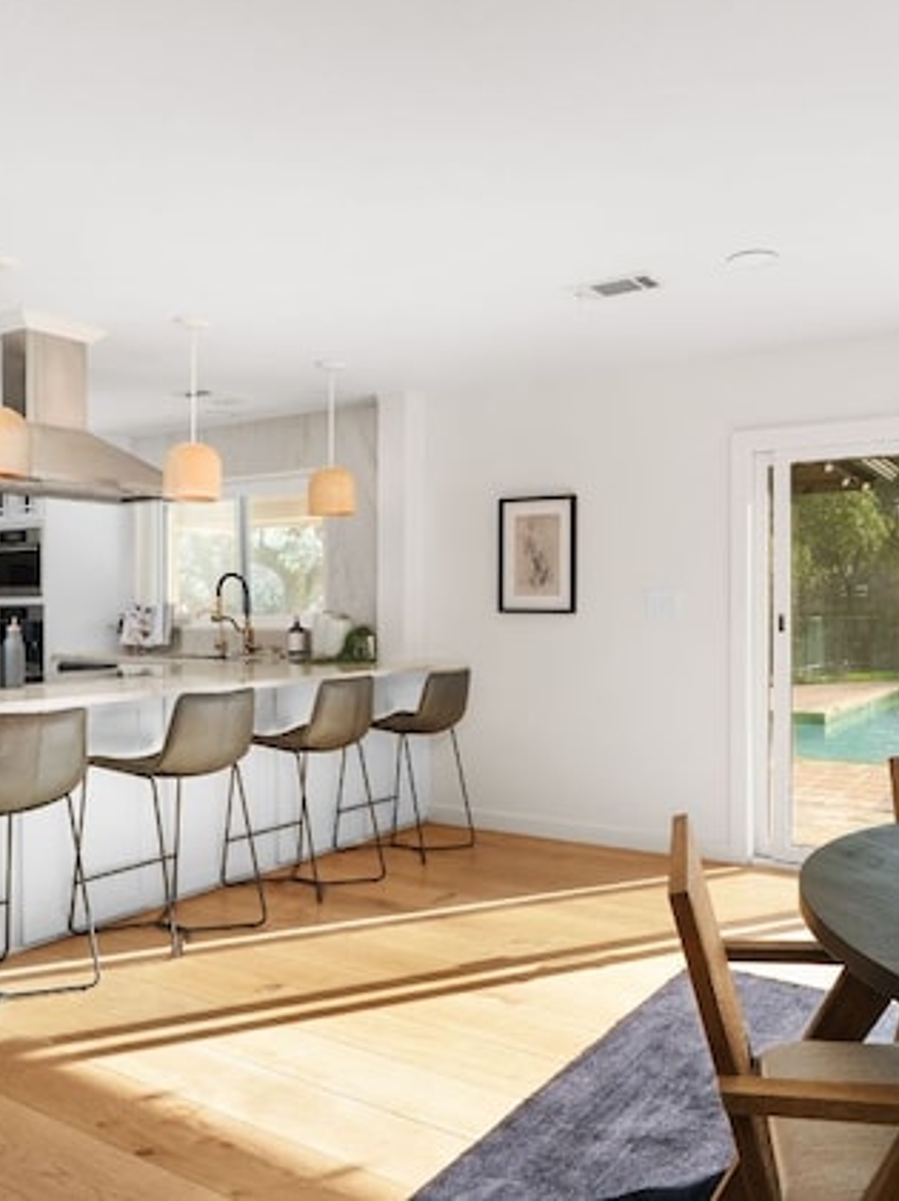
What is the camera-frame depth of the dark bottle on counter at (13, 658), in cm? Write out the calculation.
Edges: (13, 619), (14, 688)
Real size parallel to the image plane ≈ 25.5 cm
Size in the image = √((14 - 13)² + (688 - 619)²) = 69 px
Focal length ≈ 1040 px
Depth = focal length · real size / size in the image = 1040 · 25.5 / 69 = 384.3 cm
